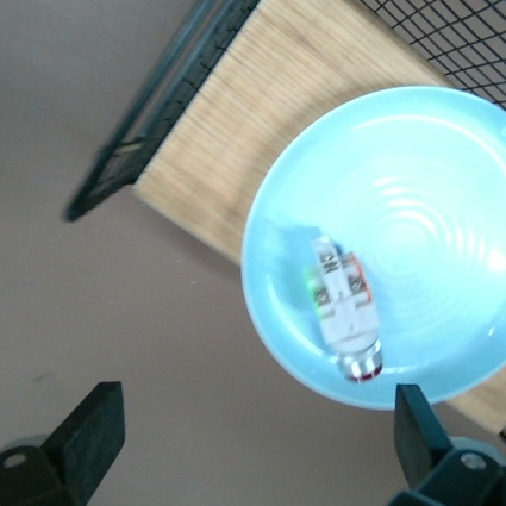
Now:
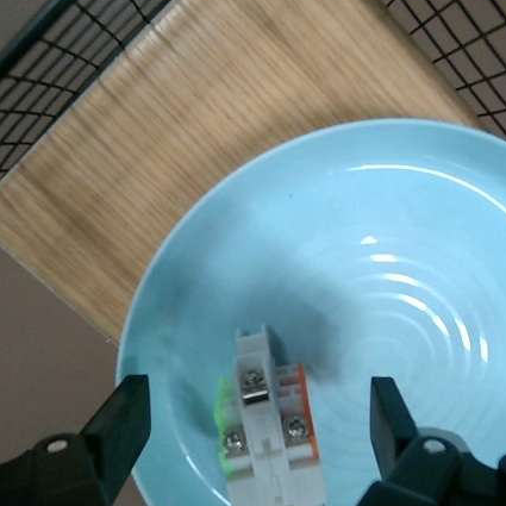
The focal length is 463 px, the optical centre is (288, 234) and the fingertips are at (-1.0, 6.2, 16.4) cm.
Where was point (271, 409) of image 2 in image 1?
[340, 273]
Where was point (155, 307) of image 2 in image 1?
[258, 234]
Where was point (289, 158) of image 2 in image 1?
[328, 124]
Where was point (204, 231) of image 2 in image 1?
[281, 180]
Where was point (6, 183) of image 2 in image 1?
[152, 167]
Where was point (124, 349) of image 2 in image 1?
[245, 263]
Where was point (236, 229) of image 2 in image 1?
[300, 175]
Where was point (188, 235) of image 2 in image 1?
[272, 184]
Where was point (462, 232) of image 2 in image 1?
[444, 155]
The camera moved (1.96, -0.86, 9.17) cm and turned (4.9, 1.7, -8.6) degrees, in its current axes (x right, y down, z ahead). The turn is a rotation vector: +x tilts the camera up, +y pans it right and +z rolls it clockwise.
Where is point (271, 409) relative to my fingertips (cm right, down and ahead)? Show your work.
In image 1: (340, 273)
Lens distortion: small
Corrected for the turn = (340, 273) rotated by (-4.9, -1.7, 8.6) degrees = (317, 319)
Disparity in y = 319 - 409 = -90 px
Pixels from centre = 319 - 234 = 85 px
Depth = (focal length × move down - pixels from centre × move ahead) / disparity = (463 × (-0.86) - 85 × 9.17) / (-90) = (-398.18 - 779.45) / (-90) = -1177.63 / (-90) = 13.1 cm
Right of the camera = (x - centre x) × depth / focal length = (271 - 288) × 13.1 / 463 = -0.5 cm
Down from the camera = (y - centre y) × depth / focal length = (409 - 234) × 13.1 / 463 = 5.0 cm
Offset = (right, down, depth) - fingertips = (-0.5, 5.0, 13.1) - (-1.0, 6.2, 16.4) = (0.5, -1.2, -3.3) cm
If I closed now, would that point be between the fingertips? maybe
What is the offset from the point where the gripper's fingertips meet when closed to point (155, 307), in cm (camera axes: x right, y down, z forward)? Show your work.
In image 1: (258, 234)
Lens distortion: small
Corrected for the turn = (258, 234) rotated by (-4.9, -1.7, 8.6) degrees = (241, 268)
Disparity in x = 241 - 155 = 86 px
Pixels from centre = 241 - 288 = -47 px
Depth = (focal length × move right - pixels from centre × move ahead) / disparity = (463 × 1.96 - (-47) × 9.17) / 86 = (907.48 - (-430.99)) / 86 = 1338.47 / 86 = 15.6 cm
Right of the camera = (x - centre x) × depth / focal length = (155 - 288) × 15.6 / 463 = -4.5 cm
Down from the camera = (y - centre y) × depth / focal length = (307 - 234) × 15.6 / 463 = 2.5 cm
Offset = (right, down, depth) - fingertips = (-4.5, 2.5, 15.6) - (-1.0, 6.2, 16.4) = (-3.5, -3.7, -0.8) cm
If I closed now, would that point be between the fingertips? no
